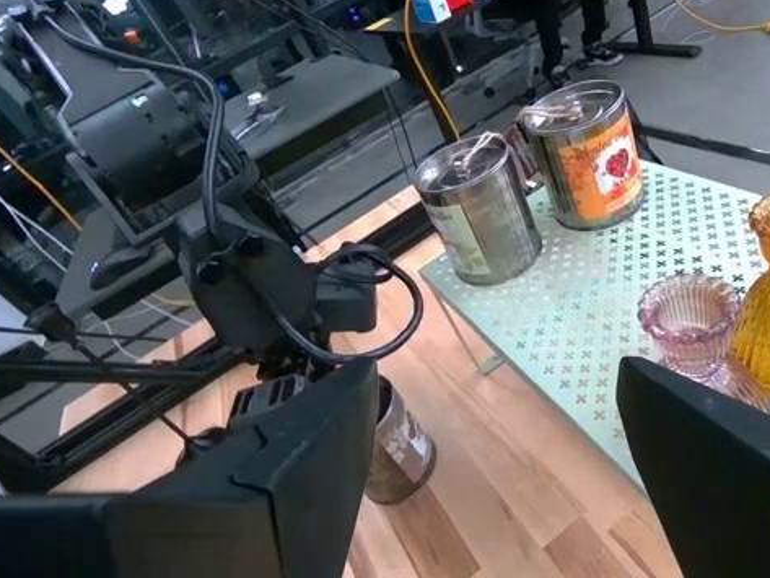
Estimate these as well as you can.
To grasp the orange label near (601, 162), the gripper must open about 6 cm.
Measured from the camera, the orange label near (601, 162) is 38 cm away.
